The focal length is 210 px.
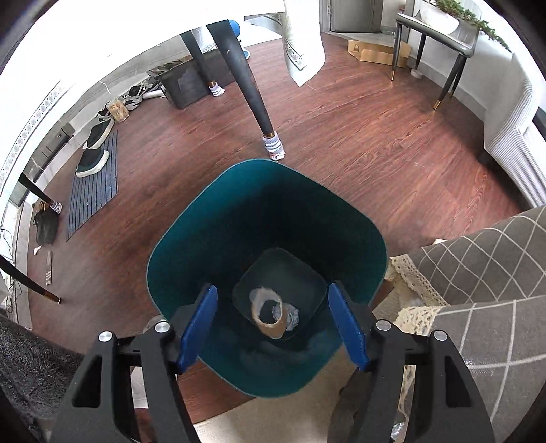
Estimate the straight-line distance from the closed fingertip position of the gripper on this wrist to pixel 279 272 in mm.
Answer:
349

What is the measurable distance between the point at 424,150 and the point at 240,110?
2.386 feet

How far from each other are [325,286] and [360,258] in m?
0.216

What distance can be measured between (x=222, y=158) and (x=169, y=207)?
8.96 inches

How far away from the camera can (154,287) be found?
208mm

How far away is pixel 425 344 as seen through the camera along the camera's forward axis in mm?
58

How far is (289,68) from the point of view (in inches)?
11.62

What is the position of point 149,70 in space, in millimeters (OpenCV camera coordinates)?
(-542, -703, 597)

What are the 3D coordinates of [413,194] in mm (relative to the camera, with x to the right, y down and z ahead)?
(423, -106, 522)

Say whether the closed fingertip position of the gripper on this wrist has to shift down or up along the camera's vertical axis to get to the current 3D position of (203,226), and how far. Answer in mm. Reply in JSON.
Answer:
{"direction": "up", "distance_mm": 41}

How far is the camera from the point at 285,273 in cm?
47.0

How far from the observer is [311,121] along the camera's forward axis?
0.671m

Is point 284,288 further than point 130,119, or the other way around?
point 130,119

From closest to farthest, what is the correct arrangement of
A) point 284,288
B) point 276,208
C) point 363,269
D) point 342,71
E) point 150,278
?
point 150,278, point 363,269, point 276,208, point 284,288, point 342,71

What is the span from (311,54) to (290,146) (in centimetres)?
37.6

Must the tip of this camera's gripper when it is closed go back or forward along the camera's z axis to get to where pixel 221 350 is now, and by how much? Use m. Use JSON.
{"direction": "forward", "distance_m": 0.092}

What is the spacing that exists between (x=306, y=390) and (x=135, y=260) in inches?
22.87

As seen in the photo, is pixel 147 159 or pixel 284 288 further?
pixel 147 159

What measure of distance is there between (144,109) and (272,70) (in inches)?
29.52

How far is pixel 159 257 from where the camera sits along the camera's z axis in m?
0.224

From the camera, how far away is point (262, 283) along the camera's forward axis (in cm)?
46.5

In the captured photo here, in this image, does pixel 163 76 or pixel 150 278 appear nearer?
pixel 150 278

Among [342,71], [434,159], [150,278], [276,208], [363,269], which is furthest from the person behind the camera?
[342,71]

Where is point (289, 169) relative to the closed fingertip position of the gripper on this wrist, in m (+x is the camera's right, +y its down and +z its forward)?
(0.019, -0.108, 0.113)

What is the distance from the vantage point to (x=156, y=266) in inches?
8.68

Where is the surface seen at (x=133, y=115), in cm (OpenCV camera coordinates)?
(-81.9, -67.4, 89.3)

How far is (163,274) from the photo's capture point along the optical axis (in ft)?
0.766
